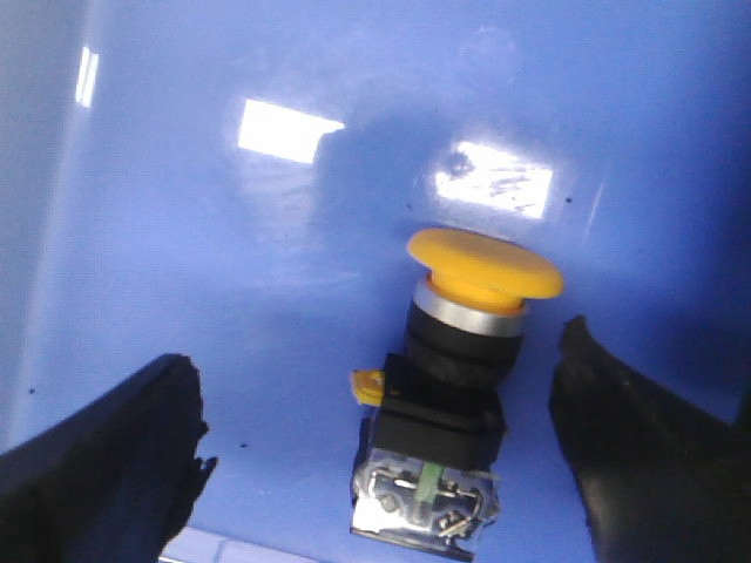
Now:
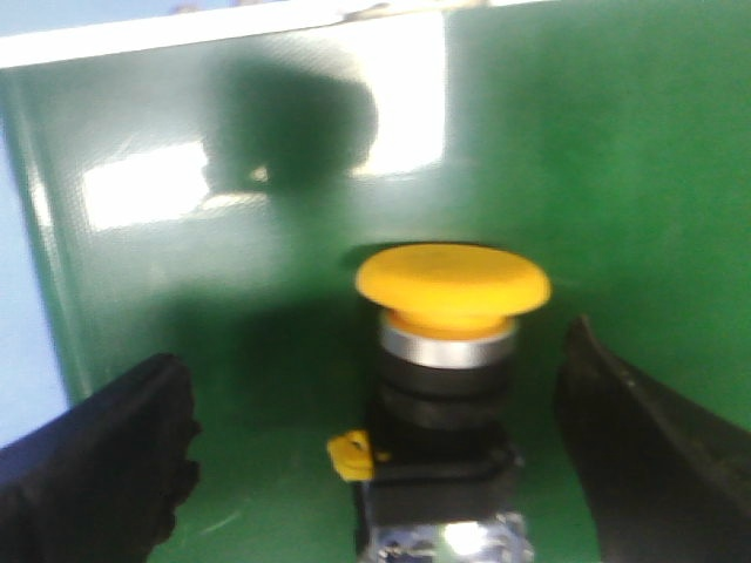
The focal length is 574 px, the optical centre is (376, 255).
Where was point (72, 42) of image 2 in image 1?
out of view
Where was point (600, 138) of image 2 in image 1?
out of view
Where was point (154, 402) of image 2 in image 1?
on the gripper
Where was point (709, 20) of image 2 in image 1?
out of view
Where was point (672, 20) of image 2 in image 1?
out of view
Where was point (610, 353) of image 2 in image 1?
on the gripper
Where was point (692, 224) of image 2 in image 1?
out of view
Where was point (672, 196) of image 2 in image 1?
out of view
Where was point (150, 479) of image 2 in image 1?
on the gripper
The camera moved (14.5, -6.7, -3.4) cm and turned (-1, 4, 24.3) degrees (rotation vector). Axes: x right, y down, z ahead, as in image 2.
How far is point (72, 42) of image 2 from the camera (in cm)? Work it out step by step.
Same point in image 1: out of view, so can't triangulate
Depth ≈ 12.5 cm
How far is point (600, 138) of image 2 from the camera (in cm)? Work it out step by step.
Same point in image 1: out of view, so can't triangulate
Depth ≈ 14.1 cm
